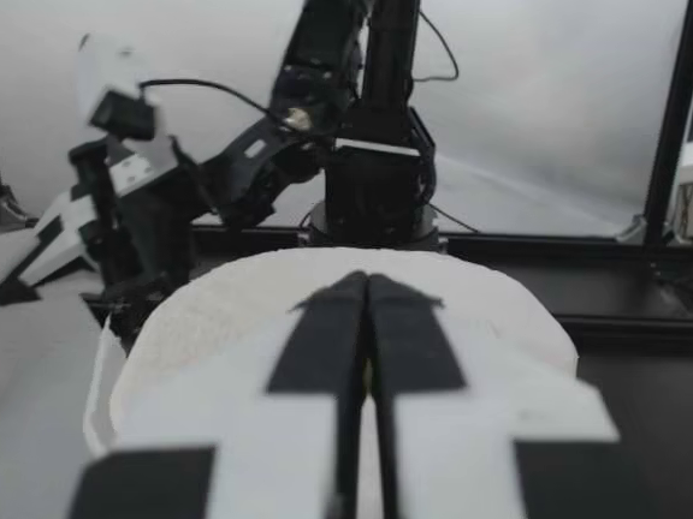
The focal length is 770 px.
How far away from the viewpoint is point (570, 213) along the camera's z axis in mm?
840

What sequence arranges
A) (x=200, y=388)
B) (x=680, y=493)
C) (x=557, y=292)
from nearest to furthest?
1. (x=200, y=388)
2. (x=680, y=493)
3. (x=557, y=292)

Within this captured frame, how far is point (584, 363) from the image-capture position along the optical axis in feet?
2.051

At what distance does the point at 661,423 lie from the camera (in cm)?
56.3

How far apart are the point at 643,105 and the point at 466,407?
2.574ft

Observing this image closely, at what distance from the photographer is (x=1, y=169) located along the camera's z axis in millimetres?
845

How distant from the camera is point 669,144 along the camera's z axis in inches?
30.55

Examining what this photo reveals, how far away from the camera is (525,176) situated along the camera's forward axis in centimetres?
83.0

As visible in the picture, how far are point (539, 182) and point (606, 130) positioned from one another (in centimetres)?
8.8

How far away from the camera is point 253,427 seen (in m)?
0.067

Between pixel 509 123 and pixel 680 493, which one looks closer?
pixel 680 493

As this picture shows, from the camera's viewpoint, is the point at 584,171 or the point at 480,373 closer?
the point at 480,373

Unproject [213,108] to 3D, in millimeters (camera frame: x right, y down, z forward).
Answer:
(-141, -160, 819)

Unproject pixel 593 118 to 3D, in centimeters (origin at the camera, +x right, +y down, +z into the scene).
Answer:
(25.7, -14.8, 79.0)

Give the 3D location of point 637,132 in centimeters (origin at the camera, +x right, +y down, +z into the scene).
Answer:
(30.3, -13.3, 79.0)

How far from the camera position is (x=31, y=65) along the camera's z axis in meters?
0.789

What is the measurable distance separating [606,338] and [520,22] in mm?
325

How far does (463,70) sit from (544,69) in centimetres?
8.2

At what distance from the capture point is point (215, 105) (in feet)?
2.681

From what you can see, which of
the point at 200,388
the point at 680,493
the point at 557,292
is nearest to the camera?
the point at 200,388

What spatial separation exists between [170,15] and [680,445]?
60.5 cm

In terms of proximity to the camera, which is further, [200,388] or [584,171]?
[584,171]

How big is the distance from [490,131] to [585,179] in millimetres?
116
